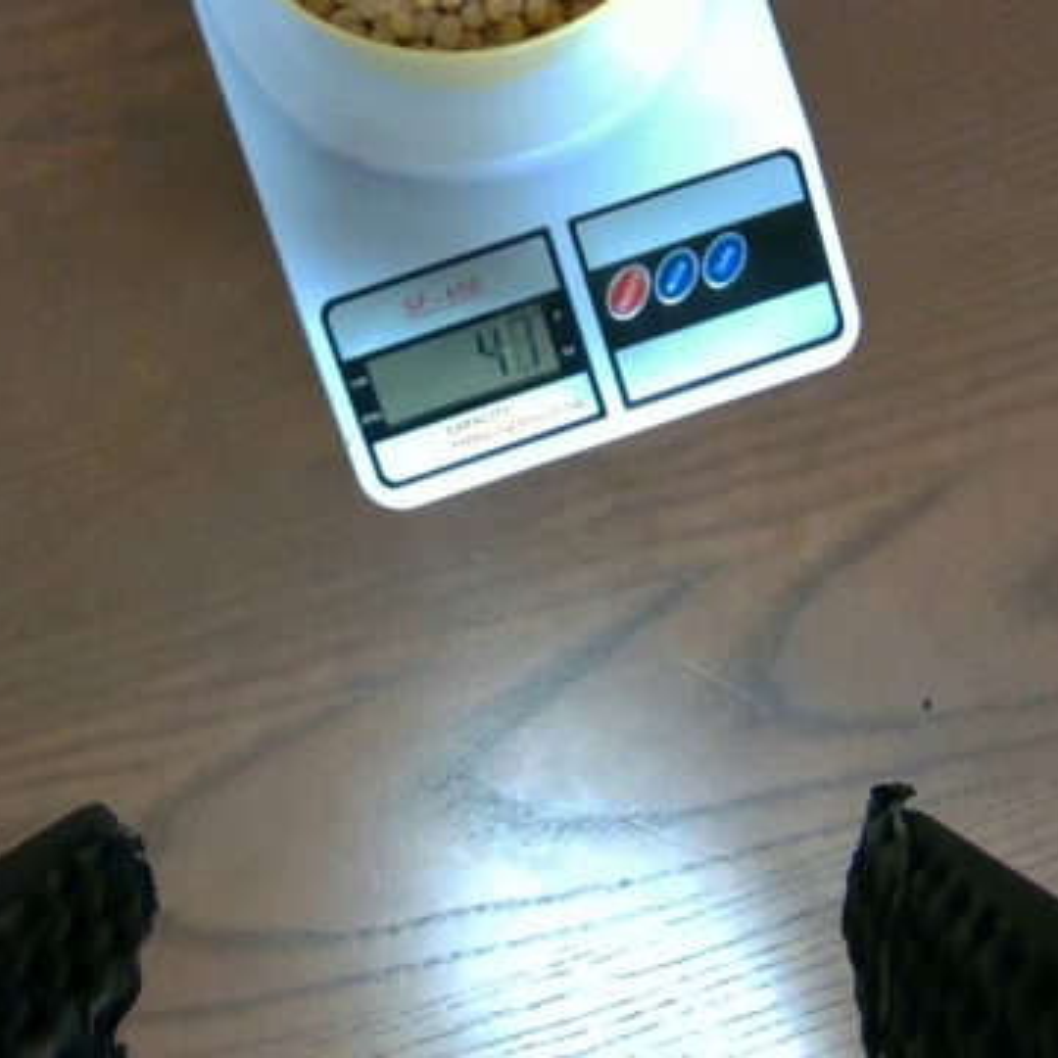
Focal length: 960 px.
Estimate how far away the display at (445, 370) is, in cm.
26.8
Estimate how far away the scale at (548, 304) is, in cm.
26.6
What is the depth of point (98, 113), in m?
0.284
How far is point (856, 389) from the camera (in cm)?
28.8
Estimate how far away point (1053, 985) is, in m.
0.066
